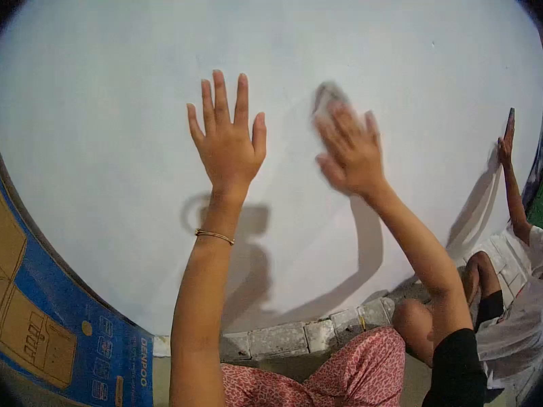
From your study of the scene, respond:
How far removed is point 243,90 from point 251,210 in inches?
7.97

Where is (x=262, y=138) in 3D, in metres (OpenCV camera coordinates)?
(-0.012, -0.088, 0.272)

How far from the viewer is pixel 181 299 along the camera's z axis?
0.754ft

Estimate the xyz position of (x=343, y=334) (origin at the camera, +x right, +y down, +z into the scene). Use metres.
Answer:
(0.263, 0.474, 0.616)

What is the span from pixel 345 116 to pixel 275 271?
0.371m

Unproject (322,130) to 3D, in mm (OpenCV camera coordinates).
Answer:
(75, -106, 286)

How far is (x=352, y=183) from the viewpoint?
311mm

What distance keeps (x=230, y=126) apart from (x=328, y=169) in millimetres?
162

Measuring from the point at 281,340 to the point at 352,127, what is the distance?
0.718 m

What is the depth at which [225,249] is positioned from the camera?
27.2 cm

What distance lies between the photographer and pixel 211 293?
9.30 inches

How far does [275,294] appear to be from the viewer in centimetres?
54.3

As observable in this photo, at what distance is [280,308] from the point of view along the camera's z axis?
1.961 ft

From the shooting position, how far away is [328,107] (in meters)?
0.267

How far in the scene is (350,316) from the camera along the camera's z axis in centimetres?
66.3

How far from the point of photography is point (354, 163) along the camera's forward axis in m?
0.293
